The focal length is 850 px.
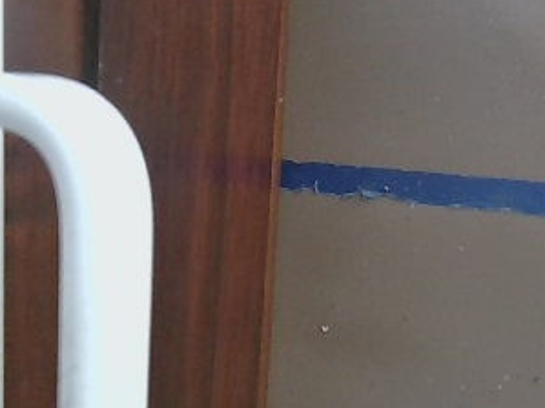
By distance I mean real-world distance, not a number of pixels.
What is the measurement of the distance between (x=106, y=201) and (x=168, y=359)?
10.6cm

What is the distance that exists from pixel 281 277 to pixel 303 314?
0.045ft

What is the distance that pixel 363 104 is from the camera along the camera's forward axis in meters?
0.261

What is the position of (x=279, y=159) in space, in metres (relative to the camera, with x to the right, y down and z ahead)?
(0.002, -0.014, 0.268)

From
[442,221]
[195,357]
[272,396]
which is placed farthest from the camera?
[272,396]

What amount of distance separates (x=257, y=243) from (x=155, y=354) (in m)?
0.064

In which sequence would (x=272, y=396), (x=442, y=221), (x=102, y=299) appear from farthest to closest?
(x=272, y=396)
(x=442, y=221)
(x=102, y=299)

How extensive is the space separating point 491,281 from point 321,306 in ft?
0.173

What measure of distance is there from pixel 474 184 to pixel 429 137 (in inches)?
0.76

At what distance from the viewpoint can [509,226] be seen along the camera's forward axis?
24.9 centimetres

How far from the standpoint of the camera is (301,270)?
273 mm

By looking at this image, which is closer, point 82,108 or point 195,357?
point 82,108

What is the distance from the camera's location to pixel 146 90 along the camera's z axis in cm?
18.0

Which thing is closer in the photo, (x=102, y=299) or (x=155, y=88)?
(x=102, y=299)

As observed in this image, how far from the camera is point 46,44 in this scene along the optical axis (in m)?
0.147

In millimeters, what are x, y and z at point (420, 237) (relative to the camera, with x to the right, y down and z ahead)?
(44, 10, 258)

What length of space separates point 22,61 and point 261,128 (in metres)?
0.111

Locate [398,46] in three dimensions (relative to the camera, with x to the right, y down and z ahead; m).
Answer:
(0.037, -0.047, 0.256)

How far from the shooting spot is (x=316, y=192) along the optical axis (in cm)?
26.9

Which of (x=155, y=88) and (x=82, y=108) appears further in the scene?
(x=155, y=88)

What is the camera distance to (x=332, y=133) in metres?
0.265

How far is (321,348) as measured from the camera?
27.2 centimetres

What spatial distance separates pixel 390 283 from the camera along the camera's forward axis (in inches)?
10.34
